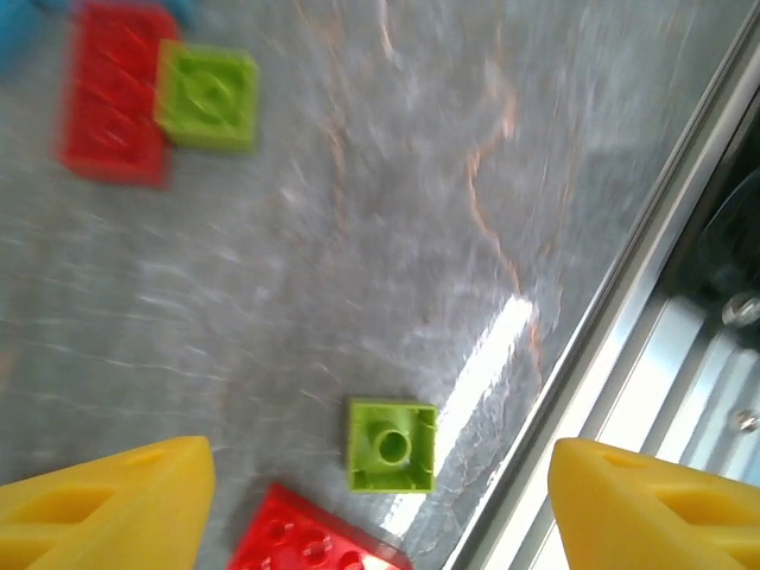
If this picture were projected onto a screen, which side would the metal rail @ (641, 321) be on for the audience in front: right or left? right
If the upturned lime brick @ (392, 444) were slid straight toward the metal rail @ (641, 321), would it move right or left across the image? right
